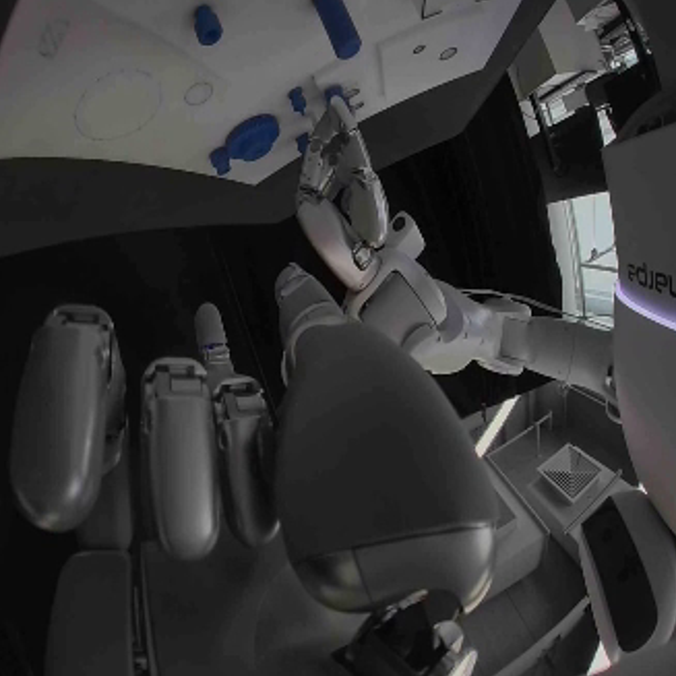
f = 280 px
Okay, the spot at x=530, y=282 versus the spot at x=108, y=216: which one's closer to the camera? the spot at x=108, y=216
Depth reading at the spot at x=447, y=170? about 132.2 cm
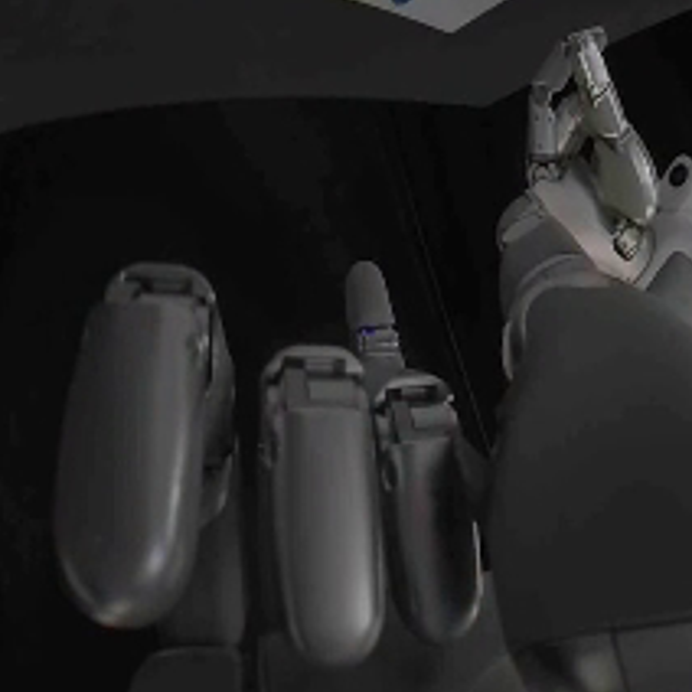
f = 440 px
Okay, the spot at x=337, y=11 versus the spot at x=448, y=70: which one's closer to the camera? the spot at x=337, y=11
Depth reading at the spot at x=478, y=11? about 37.0 cm
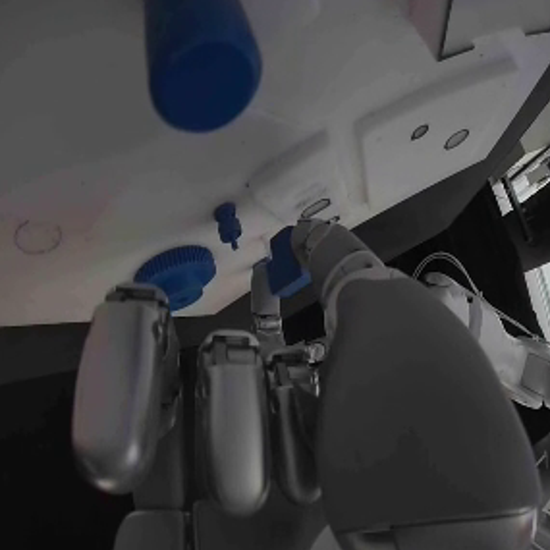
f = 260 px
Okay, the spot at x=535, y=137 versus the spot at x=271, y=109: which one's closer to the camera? the spot at x=271, y=109
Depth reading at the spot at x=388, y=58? about 9.7 cm
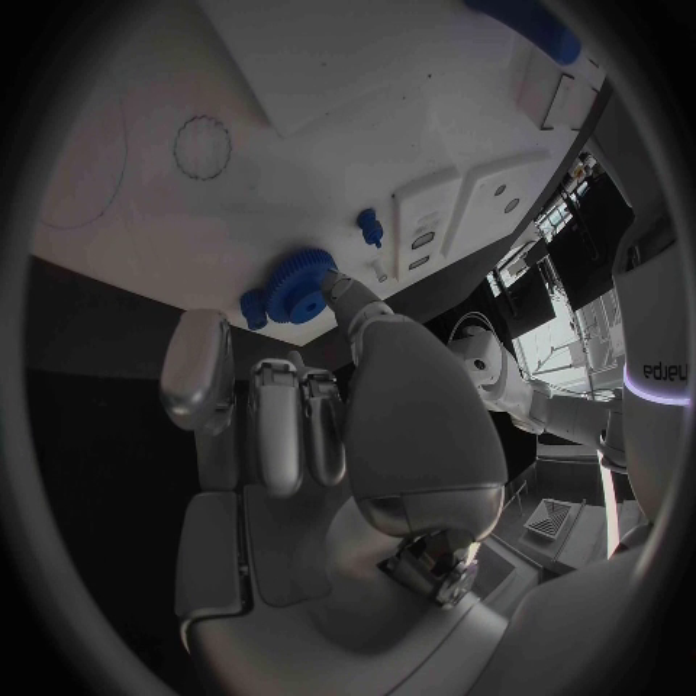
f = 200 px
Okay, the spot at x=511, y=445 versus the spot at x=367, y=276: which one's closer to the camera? the spot at x=367, y=276
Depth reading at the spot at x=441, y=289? about 36.2 cm
